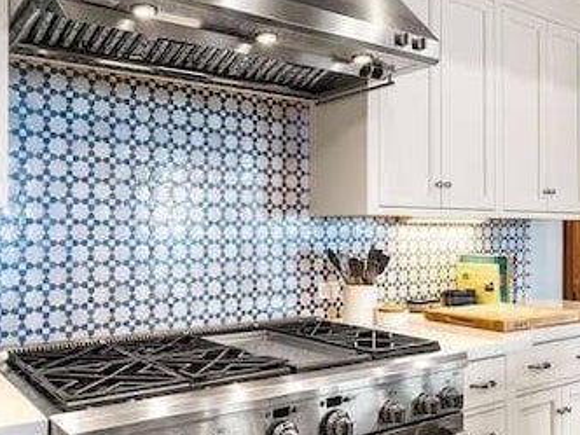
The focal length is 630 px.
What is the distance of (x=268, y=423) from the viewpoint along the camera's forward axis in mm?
1550

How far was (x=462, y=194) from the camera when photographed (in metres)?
2.60

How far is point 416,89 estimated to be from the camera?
245 centimetres

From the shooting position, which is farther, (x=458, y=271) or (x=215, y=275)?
(x=458, y=271)

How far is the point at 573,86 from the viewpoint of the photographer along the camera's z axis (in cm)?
313

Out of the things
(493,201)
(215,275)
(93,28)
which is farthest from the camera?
(493,201)

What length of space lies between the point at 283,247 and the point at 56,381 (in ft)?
3.77

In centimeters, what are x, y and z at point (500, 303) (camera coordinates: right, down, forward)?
(98, 40, 297)

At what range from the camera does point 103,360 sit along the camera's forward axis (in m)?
1.72

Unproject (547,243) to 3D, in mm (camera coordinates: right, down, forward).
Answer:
(1452, 149, 3603)

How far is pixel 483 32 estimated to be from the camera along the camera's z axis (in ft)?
8.80

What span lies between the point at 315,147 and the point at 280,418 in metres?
1.24

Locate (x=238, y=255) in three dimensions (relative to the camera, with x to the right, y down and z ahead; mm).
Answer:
(-192, 143, 2340)

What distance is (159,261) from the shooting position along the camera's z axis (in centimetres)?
214

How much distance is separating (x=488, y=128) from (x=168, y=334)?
62.2 inches

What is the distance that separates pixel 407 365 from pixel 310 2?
3.56 ft

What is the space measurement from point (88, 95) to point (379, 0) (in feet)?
3.21

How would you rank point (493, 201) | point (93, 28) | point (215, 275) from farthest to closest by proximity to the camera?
point (493, 201), point (215, 275), point (93, 28)

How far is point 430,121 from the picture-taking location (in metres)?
2.50

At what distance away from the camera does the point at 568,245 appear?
373 cm

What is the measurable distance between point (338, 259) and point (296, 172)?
0.40 m

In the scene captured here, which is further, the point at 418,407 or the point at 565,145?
the point at 565,145
